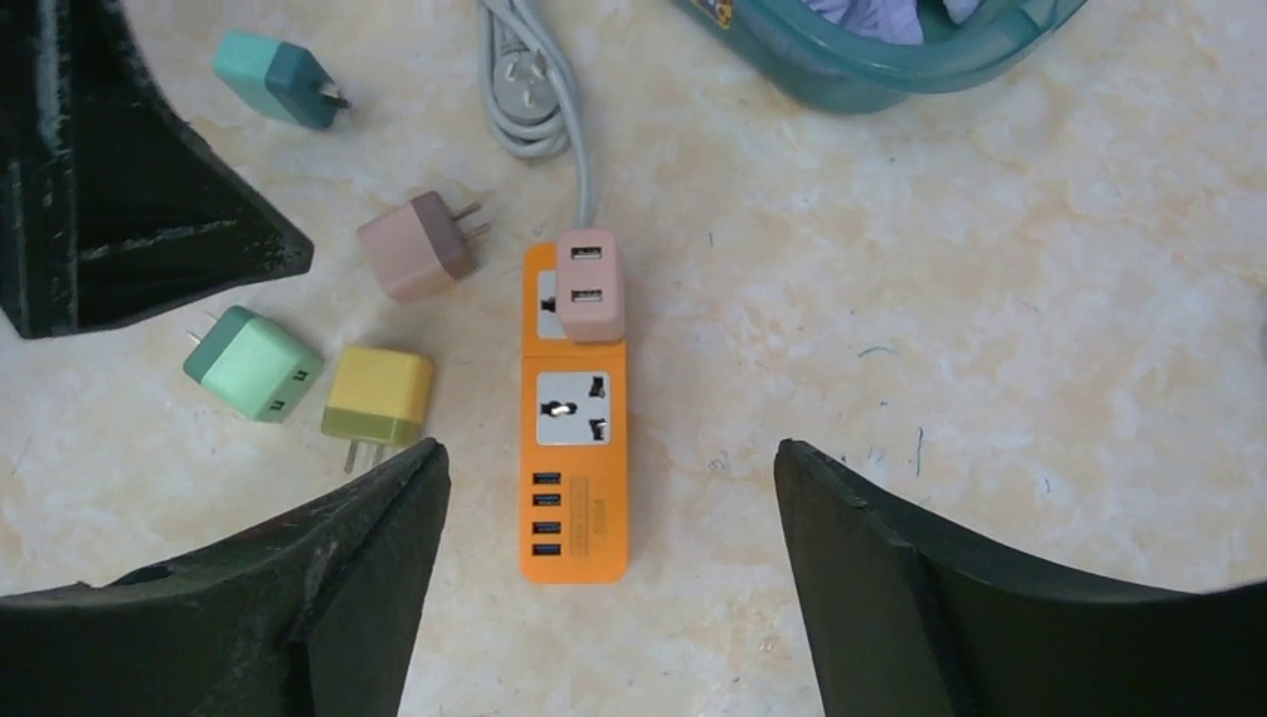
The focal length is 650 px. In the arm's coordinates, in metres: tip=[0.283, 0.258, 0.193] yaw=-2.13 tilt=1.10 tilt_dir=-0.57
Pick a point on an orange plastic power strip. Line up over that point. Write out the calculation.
Orange plastic power strip: at (574, 474)
Spot straight below the gripper: (618, 481)
Gap right in the picture ≈ -0.020 m
Gap up in the picture ≈ 0.003 m
Picture right, in the arm's axes = (cos(yaw), sin(yaw)) = (cos(-2.13), sin(-2.13)) = (-0.531, -0.848)
Picture up, in the arm's axes = (-sin(yaw), cos(yaw)) = (0.848, -0.531)
Move = gap right × picture right + gap up × picture up = -0.020 × (-0.531, -0.848) + 0.003 × (0.848, -0.531) = (0.013, 0.015) m
Target = tip + move = (0.283, 0.258) + (0.013, 0.015) = (0.296, 0.273) m
Distance to move = √(0.013² + 0.015²) = 0.01985 m
Lined up already (within 0.02 m)? 0.01985 < 0.02, so yes
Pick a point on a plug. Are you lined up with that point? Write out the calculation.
Plug: at (248, 362)
Spot straight below the gripper: (618, 481)
Gap right in the picture ≈ -0.176 m
Gap up in the picture ≈ 0.055 m
Picture right, in the arm's axes = (cos(yaw), sin(yaw)) = (cos(-2.13), sin(-2.13)) = (-0.531, -0.848)
Picture up, in the arm's axes = (-sin(yaw), cos(yaw)) = (0.848, -0.531)
Move = gap right × picture right + gap up × picture up = -0.176 × (-0.531, -0.848) + 0.055 × (0.848, -0.531) = (0.140, 0.120) m
Target = tip + move = (0.283, 0.258) + (0.140, 0.120) = (0.423, 0.378) m
Distance to move = √(0.140² + 0.120²) = 0.184 m
Lined up (within 0.02 m)? 0.184 ≥ 0.02, so no
